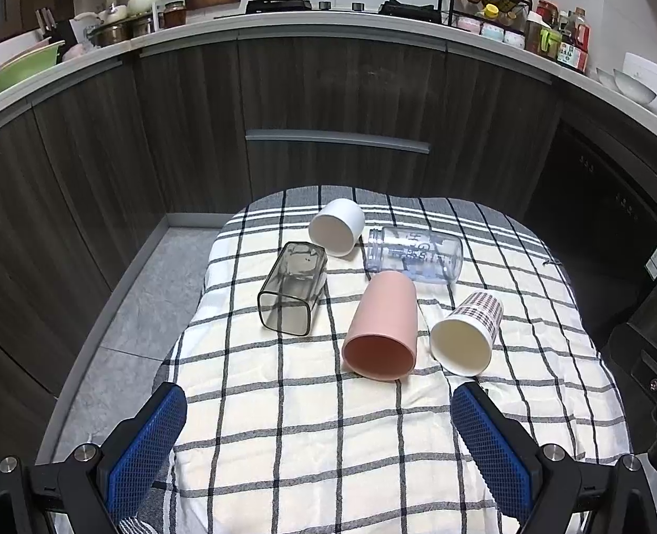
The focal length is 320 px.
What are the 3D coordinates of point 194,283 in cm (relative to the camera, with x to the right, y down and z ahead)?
(-47.7, 5.3, 107.9)

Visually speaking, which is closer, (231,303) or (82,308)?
(231,303)

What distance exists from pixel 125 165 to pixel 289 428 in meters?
1.02

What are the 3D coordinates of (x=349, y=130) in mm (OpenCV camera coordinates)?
(69, -432, 952)

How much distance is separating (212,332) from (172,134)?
92.8 centimetres

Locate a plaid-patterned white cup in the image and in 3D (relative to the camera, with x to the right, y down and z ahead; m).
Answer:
[467,333], at (0.143, 0.066, 0.304)

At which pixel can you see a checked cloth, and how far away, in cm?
[322,452], 26.6 cm

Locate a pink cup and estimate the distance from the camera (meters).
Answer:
(382,328), 0.289 meters

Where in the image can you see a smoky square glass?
[293, 287]

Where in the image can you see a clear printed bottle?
(415, 255)

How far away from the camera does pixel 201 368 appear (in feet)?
1.06

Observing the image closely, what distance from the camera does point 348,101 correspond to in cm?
88.6

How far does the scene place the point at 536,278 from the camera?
455mm

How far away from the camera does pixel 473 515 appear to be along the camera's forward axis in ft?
0.70

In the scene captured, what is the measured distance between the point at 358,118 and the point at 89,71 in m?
0.83

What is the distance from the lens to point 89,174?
72.4cm

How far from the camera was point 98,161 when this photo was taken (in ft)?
2.46

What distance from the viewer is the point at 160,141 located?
99.7 cm

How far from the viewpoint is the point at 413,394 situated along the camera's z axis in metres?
0.31

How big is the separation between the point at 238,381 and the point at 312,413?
0.09m

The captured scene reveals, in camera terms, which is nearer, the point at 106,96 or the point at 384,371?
the point at 384,371

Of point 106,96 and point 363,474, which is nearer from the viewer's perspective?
point 363,474
